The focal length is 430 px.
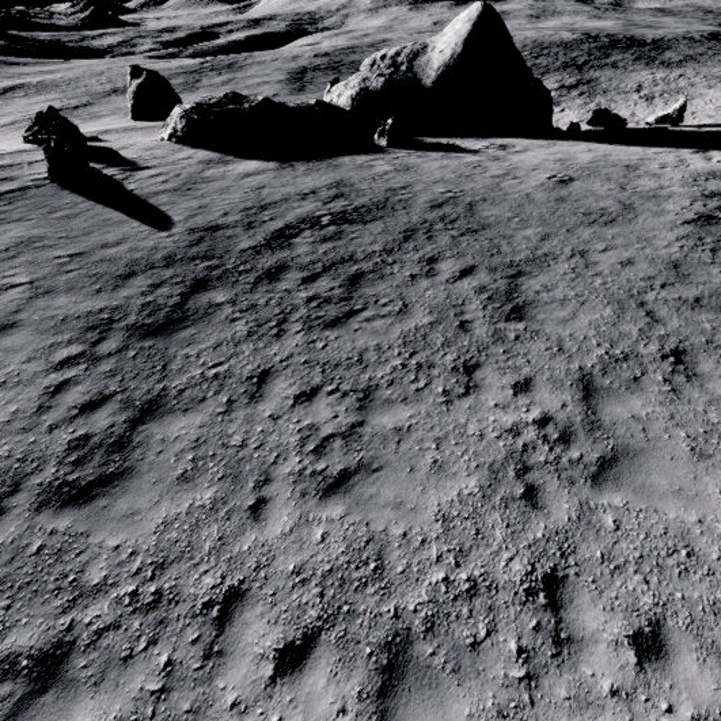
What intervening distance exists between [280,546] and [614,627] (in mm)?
4223

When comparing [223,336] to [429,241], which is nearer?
[223,336]

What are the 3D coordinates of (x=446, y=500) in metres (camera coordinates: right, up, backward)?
(1.26, -2.08, -6.76)

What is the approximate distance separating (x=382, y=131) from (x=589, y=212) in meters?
11.3

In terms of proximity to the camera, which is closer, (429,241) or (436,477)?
(436,477)

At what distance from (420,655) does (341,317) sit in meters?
6.62

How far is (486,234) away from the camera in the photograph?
13.0 m

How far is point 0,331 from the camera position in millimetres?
9704

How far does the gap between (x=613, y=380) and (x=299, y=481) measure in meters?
6.13

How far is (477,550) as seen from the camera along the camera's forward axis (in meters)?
6.21

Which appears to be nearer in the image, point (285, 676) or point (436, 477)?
point (285, 676)

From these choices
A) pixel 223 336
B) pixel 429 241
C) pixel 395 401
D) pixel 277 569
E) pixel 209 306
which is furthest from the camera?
pixel 429 241

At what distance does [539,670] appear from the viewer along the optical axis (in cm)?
523

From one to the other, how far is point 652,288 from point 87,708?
12.9m

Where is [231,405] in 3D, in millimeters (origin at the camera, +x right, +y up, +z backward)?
(-2467, -834, -8158)

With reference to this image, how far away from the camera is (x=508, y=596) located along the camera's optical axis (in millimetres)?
5789

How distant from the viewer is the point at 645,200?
14.5 m

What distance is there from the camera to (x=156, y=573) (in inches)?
234

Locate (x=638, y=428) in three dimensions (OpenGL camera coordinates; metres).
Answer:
(4.67, -1.12, -7.74)

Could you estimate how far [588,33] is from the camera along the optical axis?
237 ft

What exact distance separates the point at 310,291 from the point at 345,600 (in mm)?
7129

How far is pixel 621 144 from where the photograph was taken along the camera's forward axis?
21.4m

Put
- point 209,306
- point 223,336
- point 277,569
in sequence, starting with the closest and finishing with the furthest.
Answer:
point 277,569 < point 223,336 < point 209,306
